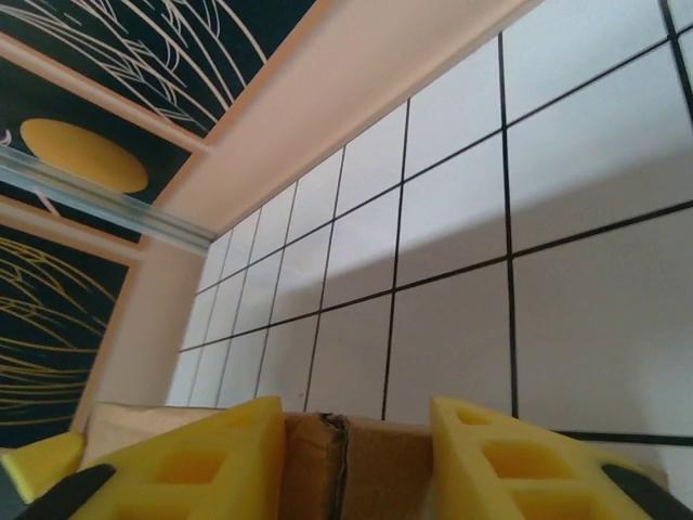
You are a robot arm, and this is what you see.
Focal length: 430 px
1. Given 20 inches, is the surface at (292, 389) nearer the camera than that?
Yes
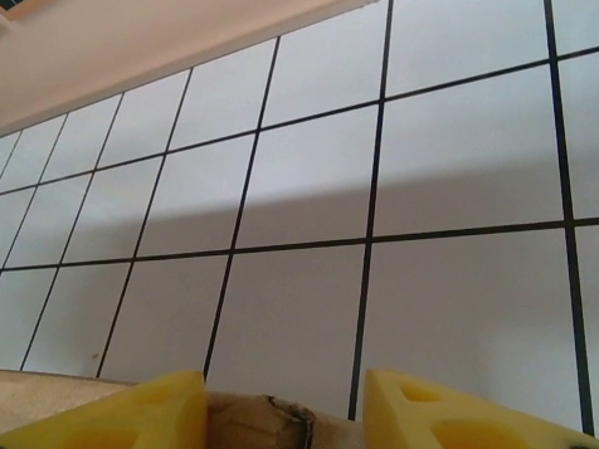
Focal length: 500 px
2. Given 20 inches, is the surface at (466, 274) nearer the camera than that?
Yes
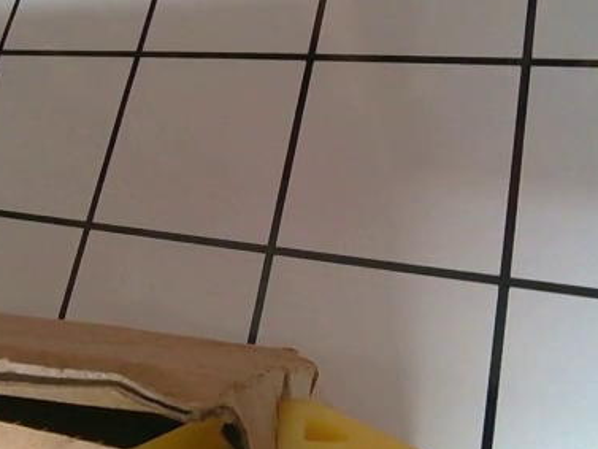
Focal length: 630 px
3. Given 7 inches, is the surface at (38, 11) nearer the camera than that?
No
